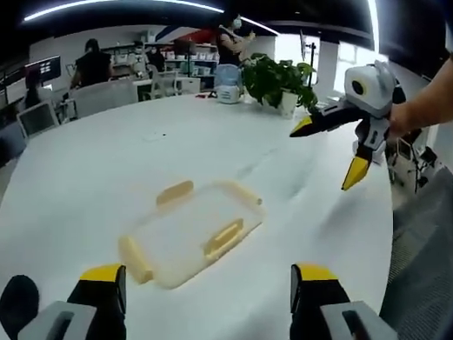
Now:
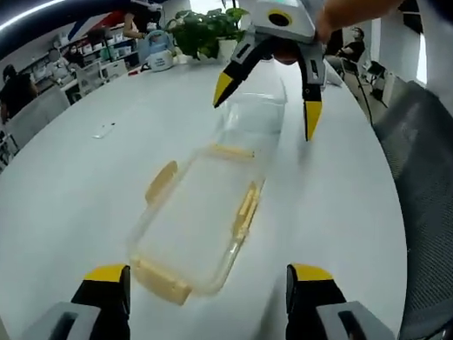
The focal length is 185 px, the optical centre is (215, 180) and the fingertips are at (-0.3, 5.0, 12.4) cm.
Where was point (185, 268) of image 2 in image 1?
[157, 260]
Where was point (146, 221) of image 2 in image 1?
[149, 217]
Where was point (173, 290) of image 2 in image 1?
[140, 269]
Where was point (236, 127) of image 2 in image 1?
[260, 175]
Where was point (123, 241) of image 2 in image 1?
[125, 227]
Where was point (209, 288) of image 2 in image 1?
[166, 282]
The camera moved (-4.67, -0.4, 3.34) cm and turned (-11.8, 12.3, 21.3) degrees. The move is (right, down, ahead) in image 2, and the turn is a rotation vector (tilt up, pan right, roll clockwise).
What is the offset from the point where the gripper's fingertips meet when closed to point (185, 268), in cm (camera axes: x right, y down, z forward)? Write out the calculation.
In image 1: (157, 260)
Lens distortion: significant, but it mostly cancels in the depth
Without the rotation = (157, 260) rotated by (11.8, -12.3, -21.3) degrees = (144, 245)
Shift in x = 144 - 185 = -41 px
Pixels from centre = 144 - 215 = -71 px
Depth = (focal length * move right - pixels from centre * move ahead) / shift = (185 * (-4.67) - (-71) * 3.34) / (-41) = (-863.95 - (-237.14)) / (-41) = -626.81 / (-41) = 15.3 cm
Right of the camera: about -2.7 cm
Down from the camera: about 8.0 cm
From the fingertips = (right, down, depth) - fingertips = (-2.7, 8.0, 15.3) - (-0.3, 5.0, 12.4) = (-2.4, 3.0, 2.9) cm
Would the fingertips close on that exact spot? no
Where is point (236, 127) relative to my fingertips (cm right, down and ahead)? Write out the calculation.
In image 1: (260, 175)
Lens distortion: small
Without the rotation = (260, 175) rotated by (11.8, -12.3, -21.3) degrees = (209, 128)
Shift in x = 209 - 236 = -27 px
Pixels from centre = 209 - 215 = -6 px
Depth = (focal length * move right - pixels from centre * move ahead) / shift = (185 * (-4.67) - (-6) * 3.34) / (-27) = (-863.95 - (-20.04)) / (-27) = -843.91 / (-27) = 31.3 cm
Right of the camera: about 3.7 cm
Down from the camera: about -9.4 cm
From the fingertips = (right, down, depth) - fingertips = (3.7, -9.4, 31.3) - (-0.3, 5.0, 12.4) = (4.0, -14.4, 18.9) cm
Would the fingertips close on that exact spot? no
